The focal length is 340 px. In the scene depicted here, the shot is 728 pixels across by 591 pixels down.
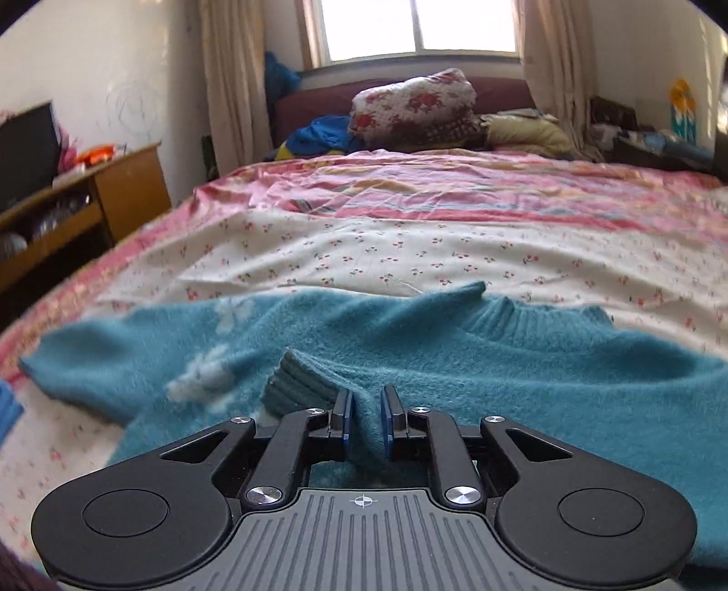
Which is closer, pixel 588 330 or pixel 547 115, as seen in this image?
pixel 588 330

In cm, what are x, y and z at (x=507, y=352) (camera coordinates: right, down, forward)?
(9.6, 2.6, 21.3)

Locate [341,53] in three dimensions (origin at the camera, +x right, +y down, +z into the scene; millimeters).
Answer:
(-158, -1778, 1818)

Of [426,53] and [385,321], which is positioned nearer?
[385,321]

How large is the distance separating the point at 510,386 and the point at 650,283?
248mm

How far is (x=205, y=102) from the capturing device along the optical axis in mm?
1861

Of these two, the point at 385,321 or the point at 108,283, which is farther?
the point at 108,283

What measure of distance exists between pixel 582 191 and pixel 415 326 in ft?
1.756

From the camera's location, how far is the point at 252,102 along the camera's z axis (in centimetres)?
175.6

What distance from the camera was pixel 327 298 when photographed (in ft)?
0.894

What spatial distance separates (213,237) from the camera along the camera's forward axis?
0.430 meters

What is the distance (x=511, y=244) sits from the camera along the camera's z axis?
0.351 meters

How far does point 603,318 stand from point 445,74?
1.518 m

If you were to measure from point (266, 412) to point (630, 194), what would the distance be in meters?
0.755

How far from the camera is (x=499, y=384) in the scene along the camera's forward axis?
16.5 centimetres

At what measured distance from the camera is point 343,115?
5.583 ft

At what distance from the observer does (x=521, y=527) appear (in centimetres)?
4.3
